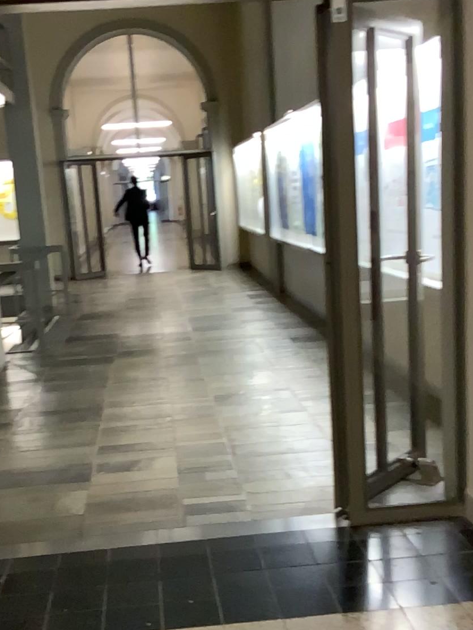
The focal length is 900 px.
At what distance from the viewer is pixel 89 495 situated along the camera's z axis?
4.31m

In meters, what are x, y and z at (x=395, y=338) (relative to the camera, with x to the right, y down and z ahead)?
(0.72, 0.11, 4.10)

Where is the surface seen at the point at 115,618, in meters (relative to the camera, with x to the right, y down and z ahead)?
(-0.42, 1.04, 3.03)

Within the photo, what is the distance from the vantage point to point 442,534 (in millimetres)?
3584

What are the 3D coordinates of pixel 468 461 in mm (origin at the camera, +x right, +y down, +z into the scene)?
(920, 584, 3571)

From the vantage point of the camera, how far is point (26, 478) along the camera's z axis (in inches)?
181

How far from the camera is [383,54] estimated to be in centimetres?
395

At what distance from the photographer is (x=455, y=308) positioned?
155 inches

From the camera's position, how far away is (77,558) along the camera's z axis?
140 inches

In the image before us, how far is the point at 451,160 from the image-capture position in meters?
3.84

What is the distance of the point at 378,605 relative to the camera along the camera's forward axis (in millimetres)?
3009

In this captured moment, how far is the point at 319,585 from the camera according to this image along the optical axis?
3.20m
